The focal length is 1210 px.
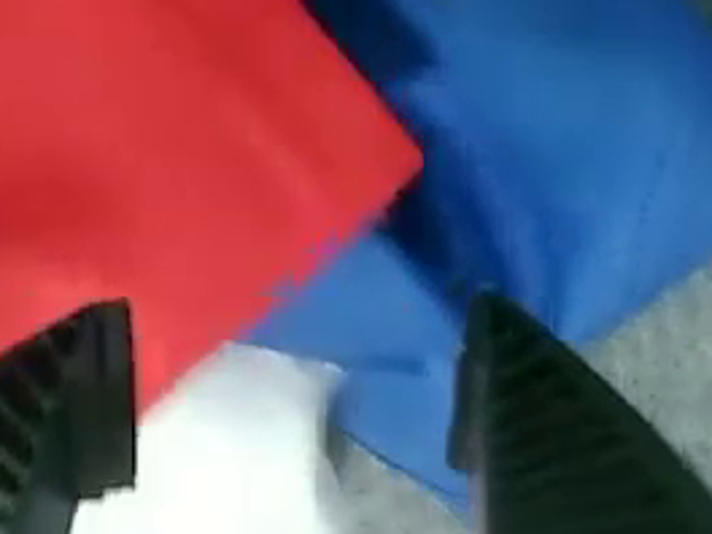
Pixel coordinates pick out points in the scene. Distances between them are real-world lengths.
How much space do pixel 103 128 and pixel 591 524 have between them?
0.077m

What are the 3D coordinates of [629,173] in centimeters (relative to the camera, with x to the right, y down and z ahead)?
(3.8, -1.3, 17.5)

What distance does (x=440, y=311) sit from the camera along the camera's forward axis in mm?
171

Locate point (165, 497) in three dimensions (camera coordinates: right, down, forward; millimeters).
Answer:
(-31, 38, 203)

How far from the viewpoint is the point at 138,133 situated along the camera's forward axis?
148mm

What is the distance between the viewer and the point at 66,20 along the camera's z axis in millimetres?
145

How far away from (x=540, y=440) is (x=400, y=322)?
64 millimetres

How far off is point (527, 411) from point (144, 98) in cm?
6.3

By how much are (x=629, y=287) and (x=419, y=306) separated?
36 millimetres

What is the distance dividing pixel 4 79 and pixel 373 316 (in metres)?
0.061

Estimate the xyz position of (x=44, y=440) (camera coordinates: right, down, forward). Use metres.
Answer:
(-0.028, 0.016, 0.108)

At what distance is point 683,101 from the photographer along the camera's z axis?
0.167 meters

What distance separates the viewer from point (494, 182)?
0.601 ft

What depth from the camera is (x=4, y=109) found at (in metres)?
0.143

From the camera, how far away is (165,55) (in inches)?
5.86

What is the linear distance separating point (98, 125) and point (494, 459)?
6.7cm

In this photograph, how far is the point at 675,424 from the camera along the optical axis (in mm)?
228

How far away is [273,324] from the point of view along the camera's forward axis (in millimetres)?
174
